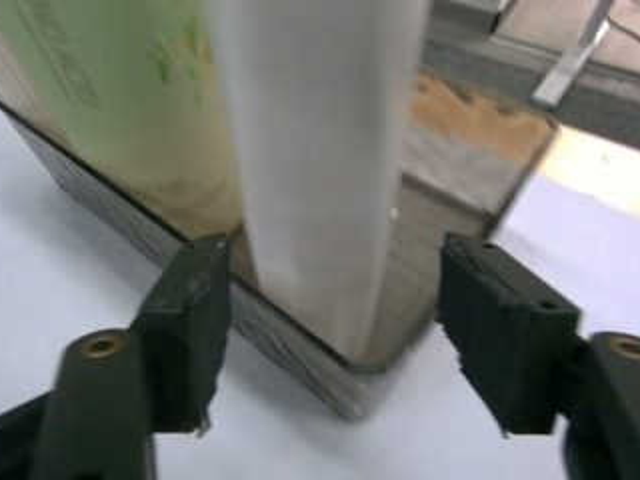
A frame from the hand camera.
camera depth of the spot at pixel (185, 351) (centimeters) = 7.0
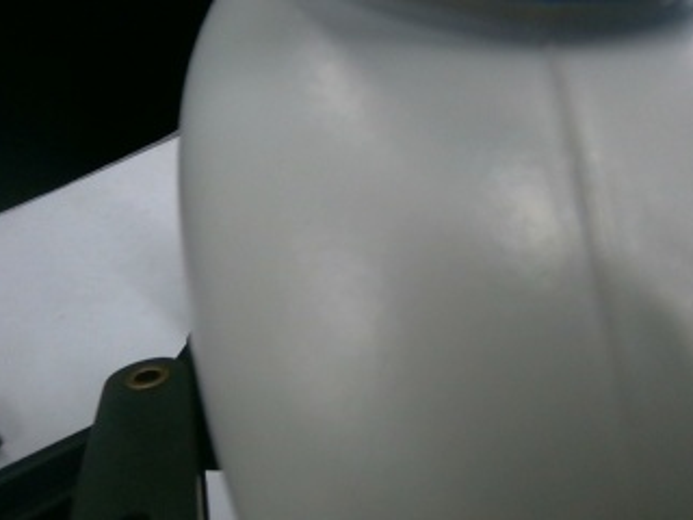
camera depth of the spot at pixel (137, 204) (centimeters) = 46.1
